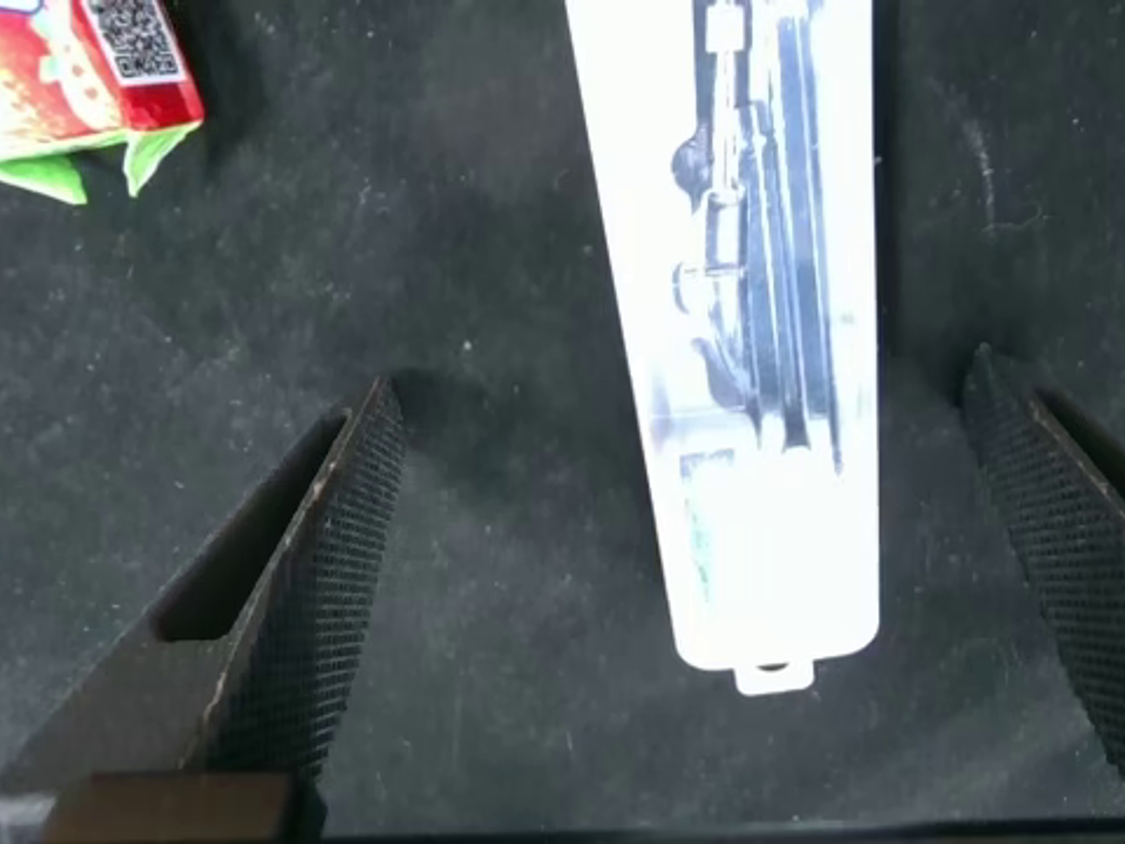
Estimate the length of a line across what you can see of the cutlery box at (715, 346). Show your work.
Real size ≈ 3.4 cm
Edge pixels: (627, 349), (877, 341)
Apparent size = √((877 - 627)² + (349 - 341)²) = 250 px
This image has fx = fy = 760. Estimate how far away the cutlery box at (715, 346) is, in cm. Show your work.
Depth = focal length · real size / apparent size = 760 · 3.4 / 250 = 10.3 cm
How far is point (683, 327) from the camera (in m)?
0.103
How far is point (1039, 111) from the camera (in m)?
0.100
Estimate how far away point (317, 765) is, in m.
0.086
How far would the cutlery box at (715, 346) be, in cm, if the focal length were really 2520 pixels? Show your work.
Depth = focal length · real size / apparent size = 2520 · 3.4 / 250 = 34.3 cm
